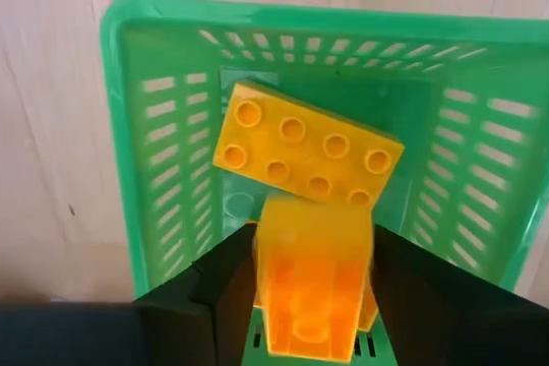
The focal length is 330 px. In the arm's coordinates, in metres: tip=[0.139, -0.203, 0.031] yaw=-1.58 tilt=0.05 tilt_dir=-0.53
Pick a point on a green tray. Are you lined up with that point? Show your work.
Green tray: at (116, 122)
Going straight down, the gripper lands at: (311, 243)
Offset right in the picture ≈ -0.053 m
Offset up in the picture ≈ 0.042 m
Picture right, in the arm's axes = (cos(yaw), sin(yaw)) = (cos(-1.58), sin(-1.58)) = (-0.009, -1.000)
Picture up, in the arm's axes = (-sin(yaw), cos(yaw)) = (1.000, -0.009)
Move = offset right · picture right + offset up · picture up = -0.053 · (-0.009, -1.000) + 0.042 · (1.000, -0.009) = (0.042, 0.053) m
Target = tip + move = (0.139, -0.203) + (0.042, 0.053) = (0.181, -0.150) m
Distance to move = √(0.042² + 0.053²) = 0.068 m
Lined up (within 0.02 m)? 0.068 ≥ 0.02, so no
